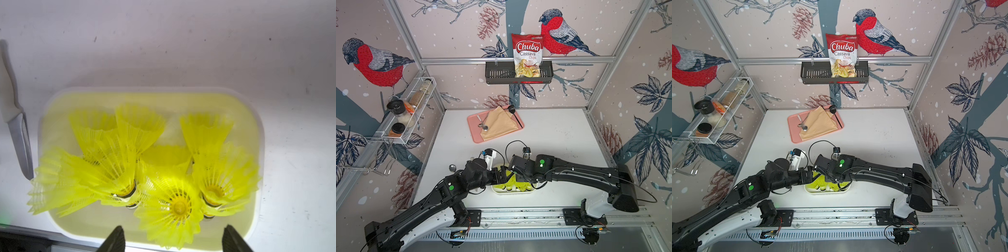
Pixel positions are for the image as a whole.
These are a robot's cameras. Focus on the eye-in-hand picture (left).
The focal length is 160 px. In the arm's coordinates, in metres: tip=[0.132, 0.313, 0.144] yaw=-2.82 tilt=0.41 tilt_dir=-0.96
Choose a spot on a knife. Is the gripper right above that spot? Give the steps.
Knife: at (7, 98)
Spot straight below the gripper: (180, 190)
Offset right in the picture ≈ -0.267 m
Offset up in the picture ≈ 0.101 m
Picture right, in the arm's axes = (cos(yaw), sin(yaw)) = (cos(-2.82), sin(-2.82)) = (-0.949, -0.316)
Picture up, in the arm's axes = (-sin(yaw), cos(yaw)) = (0.316, -0.949)
Move = offset right × picture right + offset up × picture up = -0.267 × (-0.949, -0.316) + 0.101 × (0.316, -0.949) = (0.285, -0.011) m
Goal = tip + move = (0.132, 0.313) + (0.285, -0.011) = (0.417, 0.302) m
Distance to move = √(0.285² + (-0.011)²) = 0.285 m
Lined up (within 0.02 m)? 0.285 ≥ 0.02, so no
